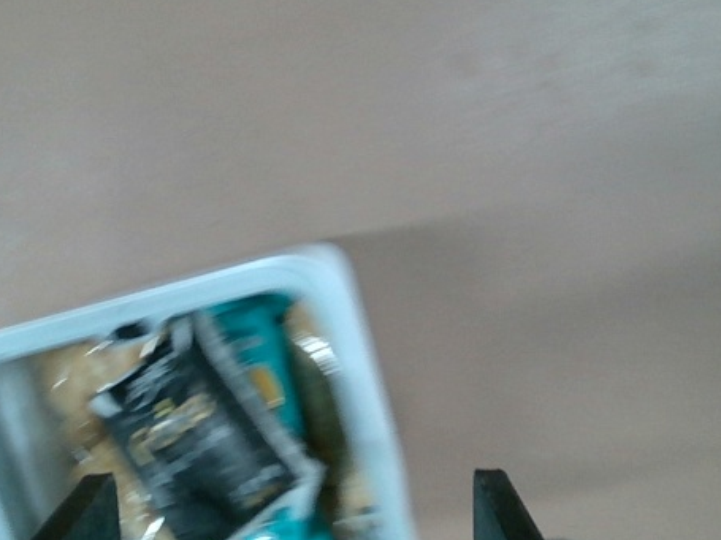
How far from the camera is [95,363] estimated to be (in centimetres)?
23.9

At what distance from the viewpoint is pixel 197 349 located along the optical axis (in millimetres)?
213

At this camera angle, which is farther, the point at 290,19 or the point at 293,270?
the point at 290,19

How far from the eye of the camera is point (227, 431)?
0.208 meters

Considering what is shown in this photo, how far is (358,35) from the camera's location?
0.307 m

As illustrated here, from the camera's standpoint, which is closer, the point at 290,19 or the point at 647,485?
the point at 290,19

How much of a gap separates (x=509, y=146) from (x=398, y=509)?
0.186 m

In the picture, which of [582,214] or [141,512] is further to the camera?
[582,214]

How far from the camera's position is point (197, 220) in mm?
322

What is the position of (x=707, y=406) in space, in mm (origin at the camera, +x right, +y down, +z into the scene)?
(181, 71, 327)

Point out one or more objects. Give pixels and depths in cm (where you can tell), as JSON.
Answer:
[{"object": "black packet", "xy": [197, 455], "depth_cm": 21.0}, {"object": "bin", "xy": [374, 398]}]

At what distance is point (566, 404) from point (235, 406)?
0.639 feet

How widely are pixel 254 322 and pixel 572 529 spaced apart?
0.721ft

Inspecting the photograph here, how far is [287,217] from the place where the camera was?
0.320 meters

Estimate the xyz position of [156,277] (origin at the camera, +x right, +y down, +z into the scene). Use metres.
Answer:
(-0.110, 0.004, 0.327)

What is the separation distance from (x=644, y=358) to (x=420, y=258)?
0.128 metres

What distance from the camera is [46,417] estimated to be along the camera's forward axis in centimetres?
24.7

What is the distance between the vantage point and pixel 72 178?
321 millimetres
